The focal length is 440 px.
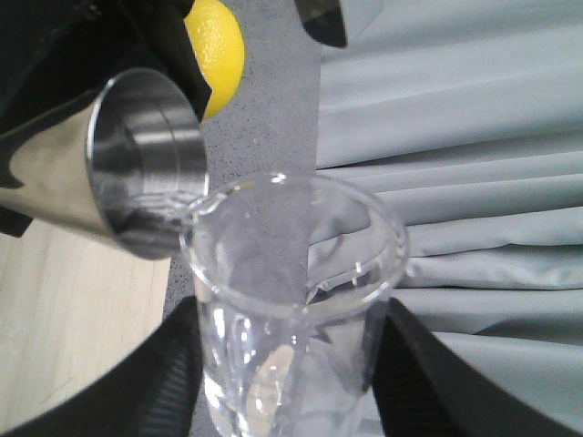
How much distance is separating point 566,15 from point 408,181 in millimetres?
331

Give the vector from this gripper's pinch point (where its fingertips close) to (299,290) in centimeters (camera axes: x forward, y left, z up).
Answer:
(3.4, -0.1, 0.4)

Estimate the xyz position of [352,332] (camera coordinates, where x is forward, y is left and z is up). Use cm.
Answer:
(9.8, -1.3, -2.7)

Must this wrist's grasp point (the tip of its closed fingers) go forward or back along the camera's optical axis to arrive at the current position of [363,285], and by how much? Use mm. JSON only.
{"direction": "forward", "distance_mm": 26}

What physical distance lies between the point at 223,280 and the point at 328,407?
4.2 centimetres

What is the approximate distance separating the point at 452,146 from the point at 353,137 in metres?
0.141

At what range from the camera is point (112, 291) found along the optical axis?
0.874 feet

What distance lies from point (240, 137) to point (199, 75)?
0.262 metres

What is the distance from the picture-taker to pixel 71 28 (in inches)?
5.05

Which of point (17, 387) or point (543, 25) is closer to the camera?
point (17, 387)

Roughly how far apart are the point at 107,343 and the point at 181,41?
17.9 cm

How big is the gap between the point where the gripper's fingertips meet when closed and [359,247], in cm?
3.7

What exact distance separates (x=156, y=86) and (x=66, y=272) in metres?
0.160

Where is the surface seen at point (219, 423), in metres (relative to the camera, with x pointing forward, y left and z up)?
(0.118, 0.019, -0.056)

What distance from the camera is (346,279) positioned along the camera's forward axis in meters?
0.146

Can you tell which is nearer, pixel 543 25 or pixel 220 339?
pixel 220 339

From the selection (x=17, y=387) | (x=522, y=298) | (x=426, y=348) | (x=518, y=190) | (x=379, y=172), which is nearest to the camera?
(x=426, y=348)

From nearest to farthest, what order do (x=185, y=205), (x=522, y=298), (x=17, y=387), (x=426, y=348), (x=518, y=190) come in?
(x=426, y=348) → (x=185, y=205) → (x=17, y=387) → (x=522, y=298) → (x=518, y=190)

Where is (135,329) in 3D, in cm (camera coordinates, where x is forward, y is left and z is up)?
(28.1, 10.0, -7.5)

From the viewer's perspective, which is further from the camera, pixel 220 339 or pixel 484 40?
pixel 484 40

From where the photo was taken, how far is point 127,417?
0.215ft

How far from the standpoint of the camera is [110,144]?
12.3 cm

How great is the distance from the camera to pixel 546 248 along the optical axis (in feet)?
1.750

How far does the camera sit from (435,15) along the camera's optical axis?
69.0cm

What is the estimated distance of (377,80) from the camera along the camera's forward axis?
27.96 inches

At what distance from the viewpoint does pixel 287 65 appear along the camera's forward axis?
603 millimetres

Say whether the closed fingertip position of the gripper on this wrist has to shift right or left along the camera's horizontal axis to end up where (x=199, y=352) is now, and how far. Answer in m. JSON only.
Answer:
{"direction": "left", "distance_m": 0.022}
